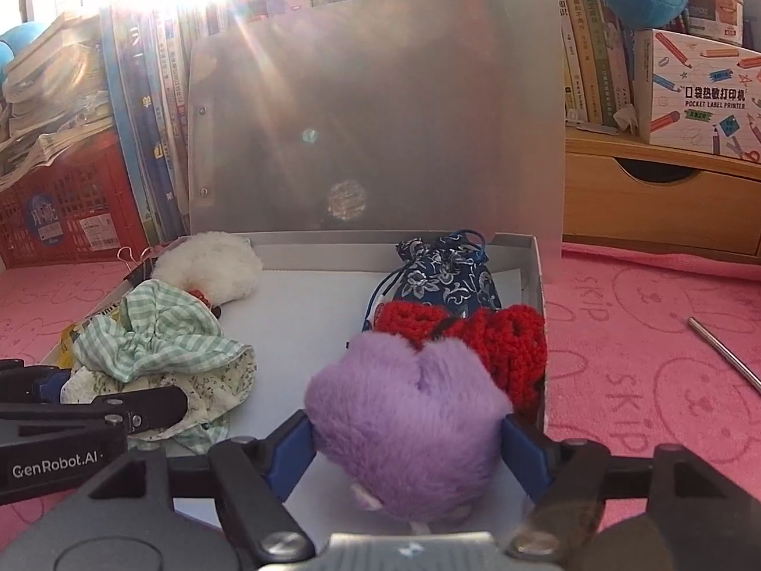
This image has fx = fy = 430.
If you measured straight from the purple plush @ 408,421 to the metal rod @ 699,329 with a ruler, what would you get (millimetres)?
221 millimetres
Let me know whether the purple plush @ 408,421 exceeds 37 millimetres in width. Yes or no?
yes
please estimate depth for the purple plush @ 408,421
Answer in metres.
0.122 metres
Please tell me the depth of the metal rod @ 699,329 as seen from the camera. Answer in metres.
0.237 metres
